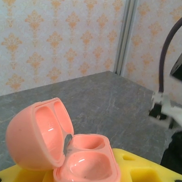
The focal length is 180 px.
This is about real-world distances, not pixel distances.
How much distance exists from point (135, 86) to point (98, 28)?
0.893ft

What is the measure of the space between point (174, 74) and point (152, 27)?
0.59m

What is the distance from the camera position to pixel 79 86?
681 millimetres

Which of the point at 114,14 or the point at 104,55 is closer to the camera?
the point at 114,14

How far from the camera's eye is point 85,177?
0.202ft

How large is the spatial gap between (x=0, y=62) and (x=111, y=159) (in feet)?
1.76

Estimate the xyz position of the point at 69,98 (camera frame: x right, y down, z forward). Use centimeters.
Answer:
(-6.9, 2.4, 59.0)

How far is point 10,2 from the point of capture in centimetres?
47.2

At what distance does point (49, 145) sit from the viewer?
0.222ft

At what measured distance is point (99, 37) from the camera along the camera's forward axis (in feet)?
2.44

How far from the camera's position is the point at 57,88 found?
644 millimetres

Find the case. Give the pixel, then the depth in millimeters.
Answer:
[86, 166], 65 millimeters

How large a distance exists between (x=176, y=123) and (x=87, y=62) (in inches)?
20.86

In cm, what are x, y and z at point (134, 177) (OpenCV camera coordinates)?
(1.7, 3.3, 6.9)

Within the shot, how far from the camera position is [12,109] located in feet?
1.63

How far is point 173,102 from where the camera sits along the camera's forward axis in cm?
65.2

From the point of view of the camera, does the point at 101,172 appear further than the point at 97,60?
No

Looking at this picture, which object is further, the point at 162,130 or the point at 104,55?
the point at 104,55
